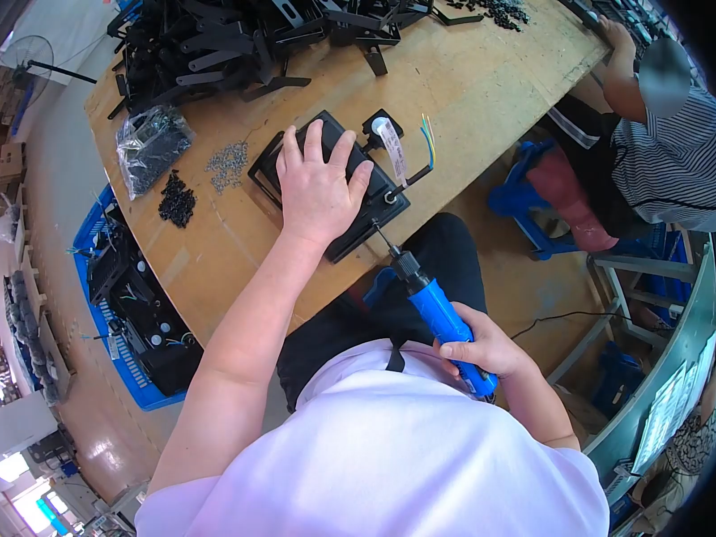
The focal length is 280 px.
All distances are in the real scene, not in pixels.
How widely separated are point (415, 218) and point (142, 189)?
0.476m

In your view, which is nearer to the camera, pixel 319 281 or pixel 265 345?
pixel 265 345

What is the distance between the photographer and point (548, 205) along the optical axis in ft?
2.235

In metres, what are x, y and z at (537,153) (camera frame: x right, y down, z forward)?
(0.686, -0.428, 0.810)

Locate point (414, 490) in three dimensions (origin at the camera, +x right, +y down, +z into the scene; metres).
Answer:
(0.048, 0.167, 0.156)

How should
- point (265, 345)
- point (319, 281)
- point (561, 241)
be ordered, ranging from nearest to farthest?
1. point (265, 345)
2. point (319, 281)
3. point (561, 241)

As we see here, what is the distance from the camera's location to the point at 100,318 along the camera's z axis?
532 millimetres

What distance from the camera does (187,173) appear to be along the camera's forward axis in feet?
1.266

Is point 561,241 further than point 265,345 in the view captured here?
Yes

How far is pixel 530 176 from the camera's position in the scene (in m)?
0.685

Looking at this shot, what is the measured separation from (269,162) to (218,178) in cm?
10.0

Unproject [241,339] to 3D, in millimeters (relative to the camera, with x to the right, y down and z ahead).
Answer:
(-122, 75, 267)

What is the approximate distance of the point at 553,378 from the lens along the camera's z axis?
926 millimetres

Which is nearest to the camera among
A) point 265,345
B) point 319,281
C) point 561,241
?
point 265,345

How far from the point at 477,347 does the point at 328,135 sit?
322 millimetres

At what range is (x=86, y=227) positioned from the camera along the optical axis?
1.661 ft

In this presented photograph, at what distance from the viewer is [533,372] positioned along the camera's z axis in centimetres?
29.1

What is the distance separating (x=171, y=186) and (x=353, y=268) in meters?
0.350

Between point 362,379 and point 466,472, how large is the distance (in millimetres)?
176

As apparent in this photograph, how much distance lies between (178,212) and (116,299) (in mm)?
360

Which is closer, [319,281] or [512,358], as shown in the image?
[512,358]

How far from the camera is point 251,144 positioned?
0.370 metres

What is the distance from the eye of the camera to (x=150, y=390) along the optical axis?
0.601m
